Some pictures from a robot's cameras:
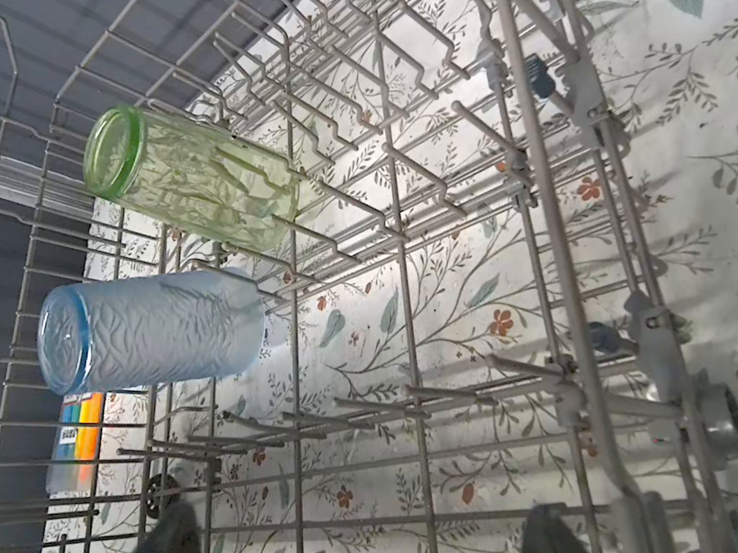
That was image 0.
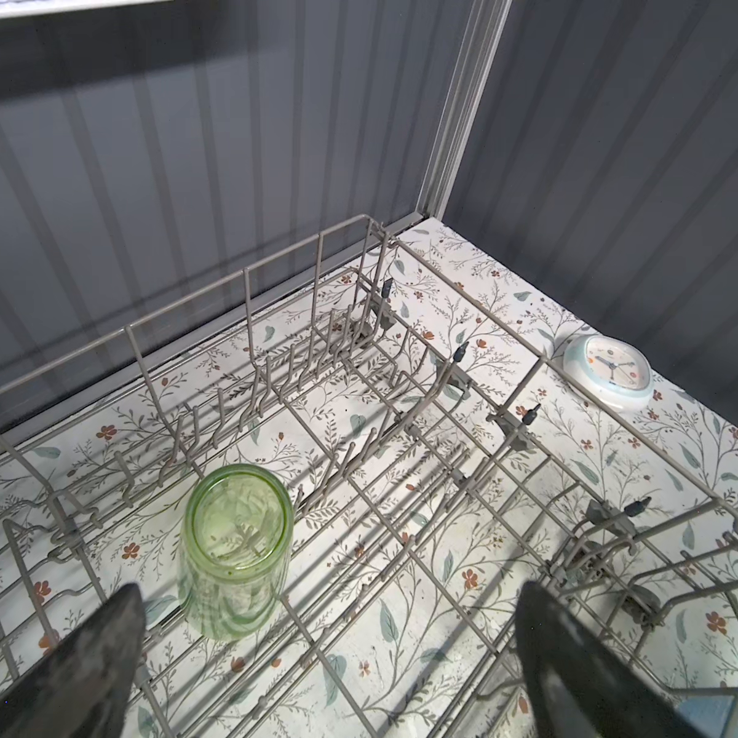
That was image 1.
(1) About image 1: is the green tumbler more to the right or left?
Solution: left
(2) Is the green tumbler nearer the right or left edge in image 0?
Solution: left
